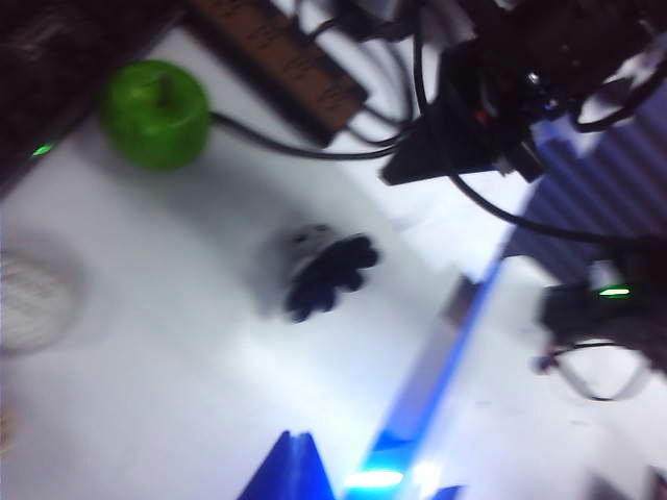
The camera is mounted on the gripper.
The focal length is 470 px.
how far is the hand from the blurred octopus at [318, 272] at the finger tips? About 28.6 cm.
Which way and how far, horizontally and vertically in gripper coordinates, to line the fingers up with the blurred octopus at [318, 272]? Left 1.3 cm and down 12.0 cm.
